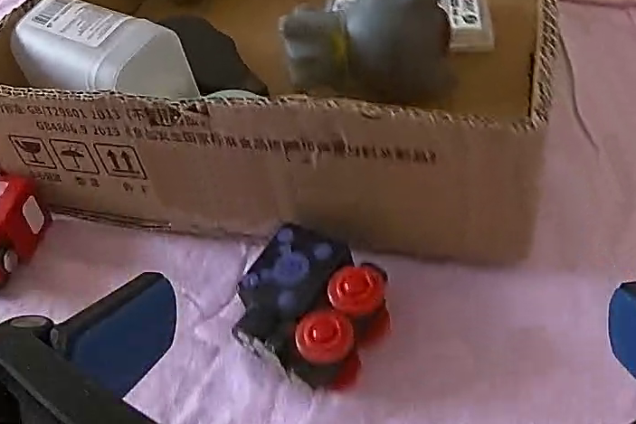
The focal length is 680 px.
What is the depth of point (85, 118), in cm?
24.0
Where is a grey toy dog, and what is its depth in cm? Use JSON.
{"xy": [384, 48], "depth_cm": 28.6}
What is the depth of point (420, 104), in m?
0.306
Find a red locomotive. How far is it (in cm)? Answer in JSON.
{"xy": [2, 231], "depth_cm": 25.5}
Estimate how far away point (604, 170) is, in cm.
29.8
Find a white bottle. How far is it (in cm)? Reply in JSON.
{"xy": [67, 43], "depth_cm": 26.5}
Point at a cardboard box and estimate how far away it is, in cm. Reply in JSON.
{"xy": [434, 183], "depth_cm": 23.1}
